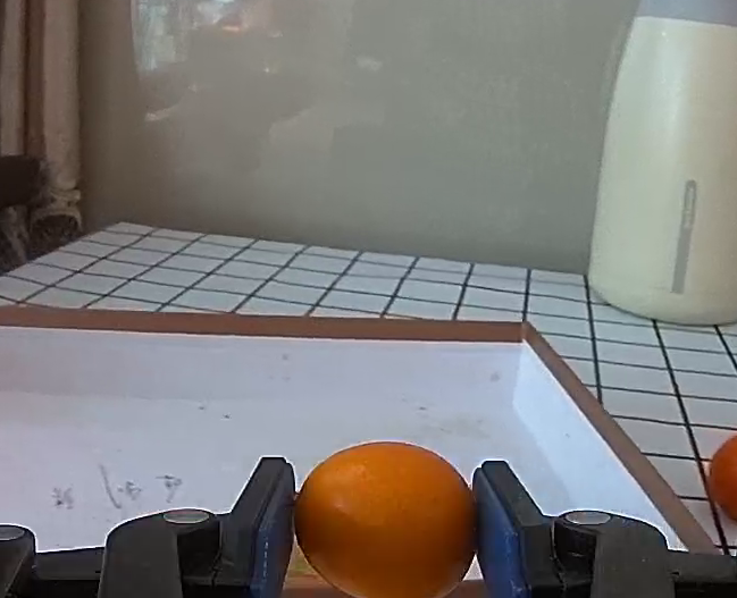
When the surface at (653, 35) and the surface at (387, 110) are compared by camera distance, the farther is the surface at (387, 110).
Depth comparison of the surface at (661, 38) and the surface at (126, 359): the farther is the surface at (661, 38).
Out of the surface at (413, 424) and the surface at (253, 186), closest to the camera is the surface at (413, 424).
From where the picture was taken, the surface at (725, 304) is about 57.7 cm away.
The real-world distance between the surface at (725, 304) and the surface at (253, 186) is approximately 42.6 cm.
